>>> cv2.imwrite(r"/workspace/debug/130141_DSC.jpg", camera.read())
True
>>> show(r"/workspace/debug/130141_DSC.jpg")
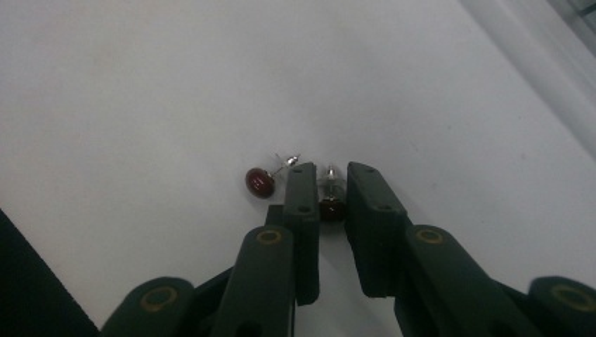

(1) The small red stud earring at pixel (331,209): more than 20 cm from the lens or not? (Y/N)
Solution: N
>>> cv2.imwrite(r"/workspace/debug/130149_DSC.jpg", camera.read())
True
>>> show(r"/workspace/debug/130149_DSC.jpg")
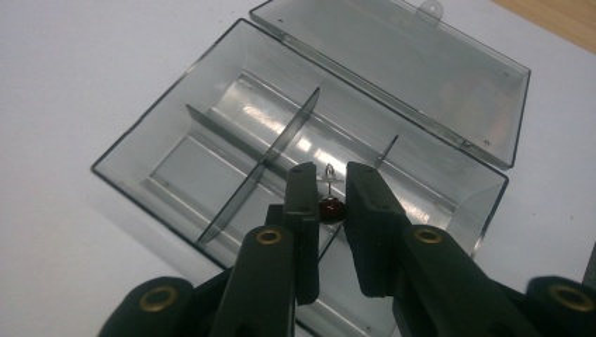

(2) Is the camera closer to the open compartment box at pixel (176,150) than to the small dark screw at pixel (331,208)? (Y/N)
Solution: N
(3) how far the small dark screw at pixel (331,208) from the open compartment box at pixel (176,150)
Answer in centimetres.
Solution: 14.0 cm
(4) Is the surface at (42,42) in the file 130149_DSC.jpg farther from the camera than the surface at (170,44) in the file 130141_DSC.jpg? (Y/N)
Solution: Y
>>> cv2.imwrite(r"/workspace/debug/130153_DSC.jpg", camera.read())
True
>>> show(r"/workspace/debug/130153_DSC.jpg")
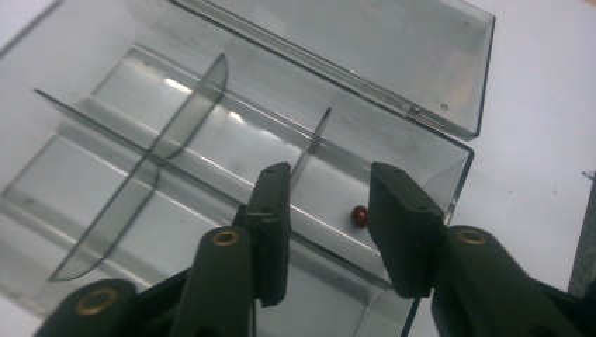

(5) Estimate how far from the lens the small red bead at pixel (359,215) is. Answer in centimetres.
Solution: 15.0 cm
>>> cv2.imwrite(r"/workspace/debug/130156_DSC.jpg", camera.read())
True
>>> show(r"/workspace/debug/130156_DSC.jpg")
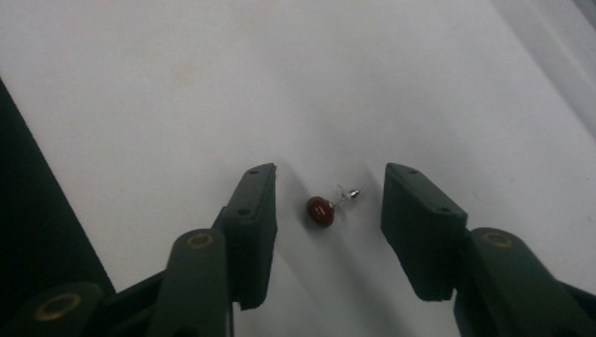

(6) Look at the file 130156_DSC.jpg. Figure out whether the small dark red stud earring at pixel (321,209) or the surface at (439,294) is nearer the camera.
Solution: the surface at (439,294)
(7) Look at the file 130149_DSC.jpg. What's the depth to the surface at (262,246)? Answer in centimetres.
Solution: 6.6 cm
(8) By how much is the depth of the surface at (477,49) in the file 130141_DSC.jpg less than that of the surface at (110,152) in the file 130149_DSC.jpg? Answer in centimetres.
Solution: 4.0 cm
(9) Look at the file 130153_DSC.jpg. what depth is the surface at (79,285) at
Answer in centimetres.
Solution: 13.6 cm
